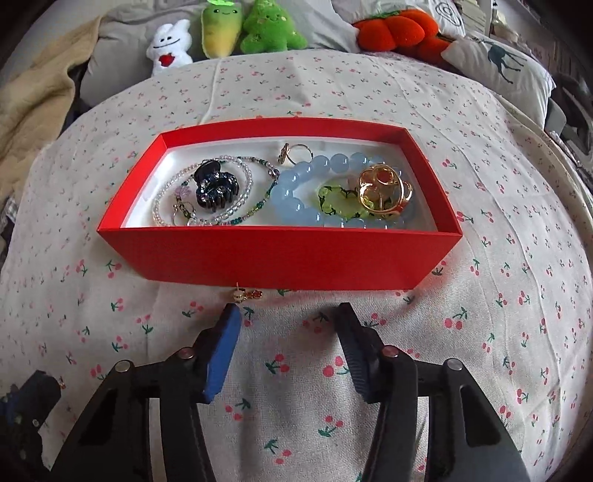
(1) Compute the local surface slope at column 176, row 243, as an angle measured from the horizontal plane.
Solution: 86 degrees.
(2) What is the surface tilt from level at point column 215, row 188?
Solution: 27 degrees.
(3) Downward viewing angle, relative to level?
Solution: 58 degrees.
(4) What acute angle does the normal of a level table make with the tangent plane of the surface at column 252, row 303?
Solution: 90 degrees.
